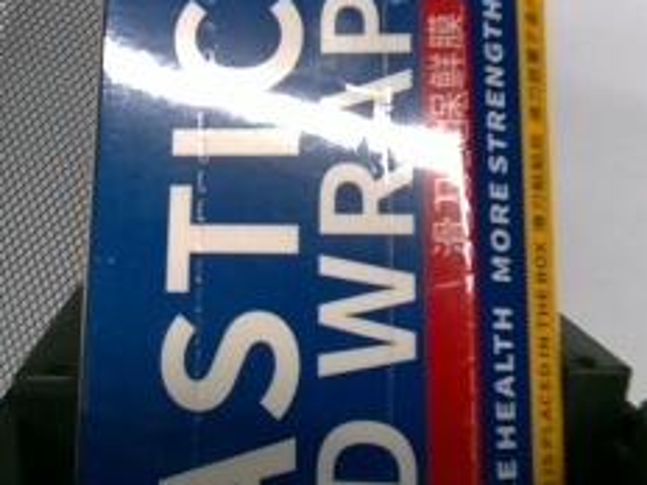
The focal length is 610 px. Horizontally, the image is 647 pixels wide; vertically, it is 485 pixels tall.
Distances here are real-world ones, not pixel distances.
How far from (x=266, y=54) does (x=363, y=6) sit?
1.2 centimetres

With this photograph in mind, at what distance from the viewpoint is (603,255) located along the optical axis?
0.232 m

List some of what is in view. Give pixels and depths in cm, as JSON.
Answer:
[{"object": "blue box", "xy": [283, 280], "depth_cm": 6.7}]

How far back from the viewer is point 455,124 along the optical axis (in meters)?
0.071

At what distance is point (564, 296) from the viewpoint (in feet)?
0.753

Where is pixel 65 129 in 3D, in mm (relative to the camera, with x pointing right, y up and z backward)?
(-104, 46, -233)

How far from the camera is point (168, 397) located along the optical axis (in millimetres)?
65

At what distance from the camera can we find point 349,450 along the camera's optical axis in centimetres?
6.5

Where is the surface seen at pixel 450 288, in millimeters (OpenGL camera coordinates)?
(13, -5, -68)

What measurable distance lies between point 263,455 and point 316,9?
51 mm

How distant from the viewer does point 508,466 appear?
0.066 meters

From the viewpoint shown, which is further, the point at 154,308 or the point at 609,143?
the point at 609,143

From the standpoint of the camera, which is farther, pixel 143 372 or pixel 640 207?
pixel 640 207

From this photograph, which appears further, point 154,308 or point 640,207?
point 640,207

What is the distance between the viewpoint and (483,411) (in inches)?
2.61

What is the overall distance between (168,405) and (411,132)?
41 millimetres

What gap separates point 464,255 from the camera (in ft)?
0.225
